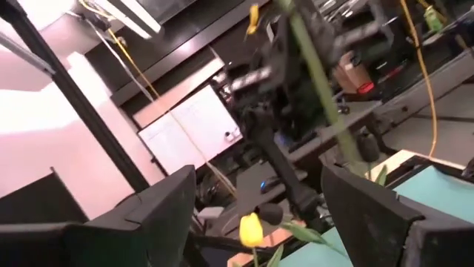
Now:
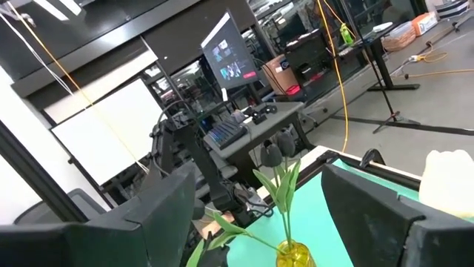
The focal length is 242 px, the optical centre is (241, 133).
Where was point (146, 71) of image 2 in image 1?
[214, 77]
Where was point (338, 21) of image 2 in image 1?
[420, 6]
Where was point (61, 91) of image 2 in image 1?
[145, 100]
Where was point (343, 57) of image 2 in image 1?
[428, 46]
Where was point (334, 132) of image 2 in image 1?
[417, 133]
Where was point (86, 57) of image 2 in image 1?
[164, 68]
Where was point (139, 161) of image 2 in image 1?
[209, 162]
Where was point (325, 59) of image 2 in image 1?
[405, 51]
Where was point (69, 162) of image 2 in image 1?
[152, 161]
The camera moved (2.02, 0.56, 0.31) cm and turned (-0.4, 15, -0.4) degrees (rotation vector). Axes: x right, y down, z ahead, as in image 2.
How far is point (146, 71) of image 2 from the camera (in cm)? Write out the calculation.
Same point in image 1: (214, 77)
Lens distortion: small
Without the rotation = (214, 77) rotated by (0.4, -15, 0.4) degrees = (147, 71)
Disparity in x = 147 - 146 = 1 px, too small to triangulate
Depth ≈ 328.9 cm
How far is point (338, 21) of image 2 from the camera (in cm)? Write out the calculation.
Same point in image 1: (420, 6)
Lens distortion: small
Without the rotation = (420, 6) rotated by (0.4, -15, 0.4) degrees = (337, 22)
Disparity in x = 337 - 338 = -1 px, too small to triangulate
Depth ≈ 347.7 cm
